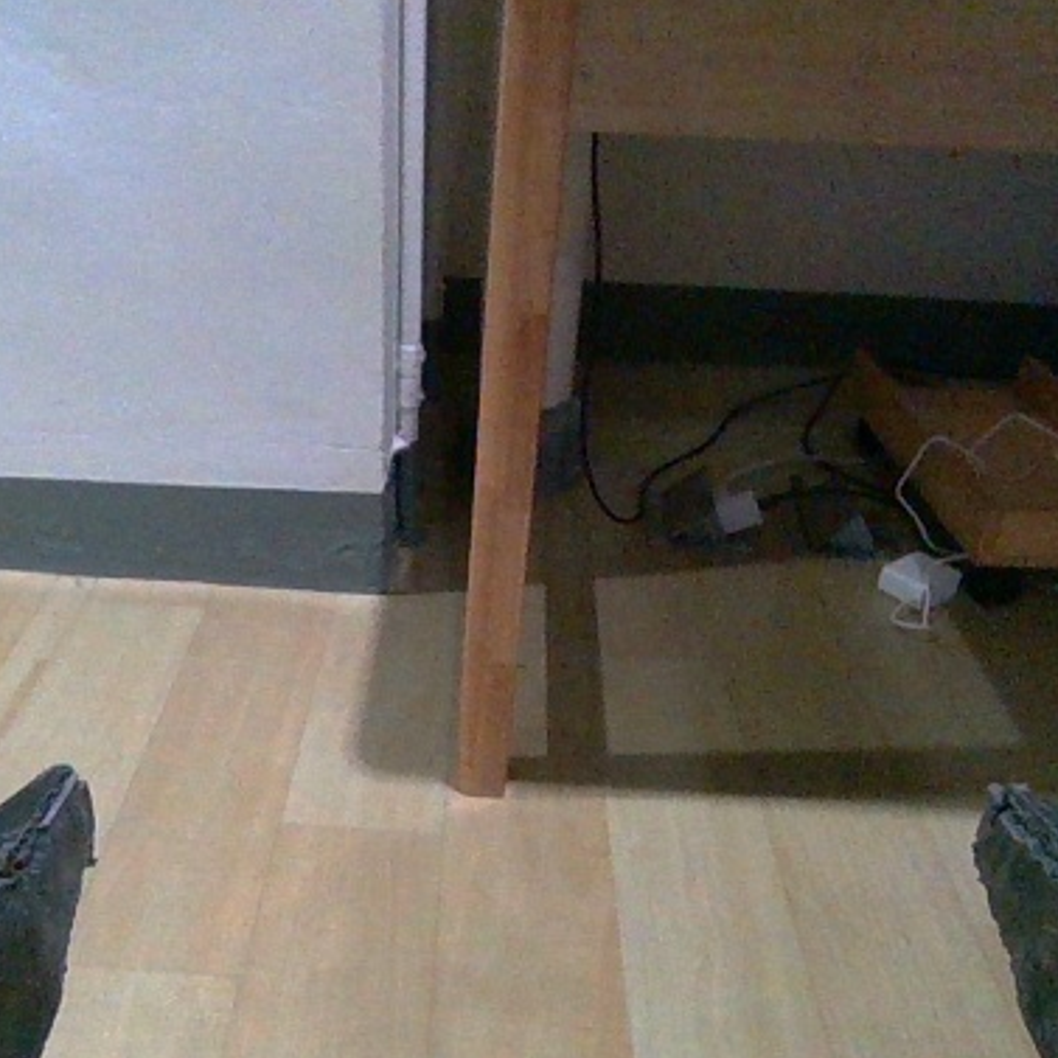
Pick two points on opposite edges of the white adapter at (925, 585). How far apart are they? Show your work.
Actual size ≈ 7.0 cm
Edges: (885, 565), (950, 598)
Size in pixels = √((950 - 885)² + (598 - 565)²) = 73 px
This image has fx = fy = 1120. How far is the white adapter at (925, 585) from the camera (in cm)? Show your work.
Distance from the camera = focal length · actual size / size in pixels = 1120 · 7.0 / 73 = 107.4 cm
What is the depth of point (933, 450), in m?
1.249
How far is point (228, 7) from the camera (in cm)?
86.3
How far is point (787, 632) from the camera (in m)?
1.059
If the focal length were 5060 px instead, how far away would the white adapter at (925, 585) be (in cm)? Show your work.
Distance from the camera = focal length · actual size / size in pixels = 5060 · 7.0 / 73 = 485.2 cm
